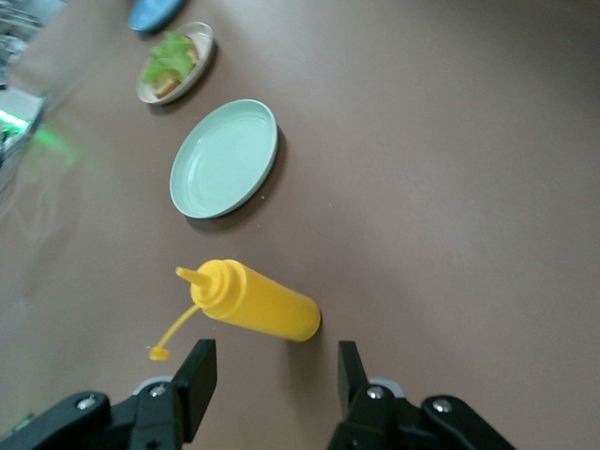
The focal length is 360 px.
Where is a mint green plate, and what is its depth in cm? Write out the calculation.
Pixel: (223, 159)
Edge pixels: (183, 214), (265, 105)
Apparent size = sqrt((265 - 183)^2 + (214 - 105)^2) = 136 px
Actual size ≈ 19.8 cm
Depth = focal length * actual size / apparent size = 360 * 19.8 / 136 = 52.4 cm
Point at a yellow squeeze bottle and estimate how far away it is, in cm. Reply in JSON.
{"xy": [236, 295], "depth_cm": 26.9}
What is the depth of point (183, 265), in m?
0.516
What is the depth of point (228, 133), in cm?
57.0
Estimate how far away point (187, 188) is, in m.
0.563
